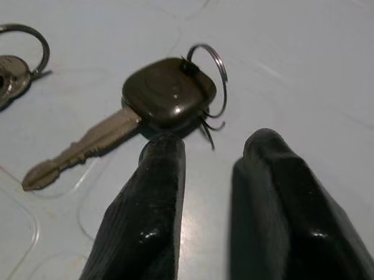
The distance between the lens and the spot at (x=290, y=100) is 0.133 meters.
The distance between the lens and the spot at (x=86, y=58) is 0.127 meters.
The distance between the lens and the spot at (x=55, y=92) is 0.115 meters.
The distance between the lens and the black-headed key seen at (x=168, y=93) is 0.112 meters.
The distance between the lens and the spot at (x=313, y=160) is 0.117 meters.
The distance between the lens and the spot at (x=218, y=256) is 0.093 meters.
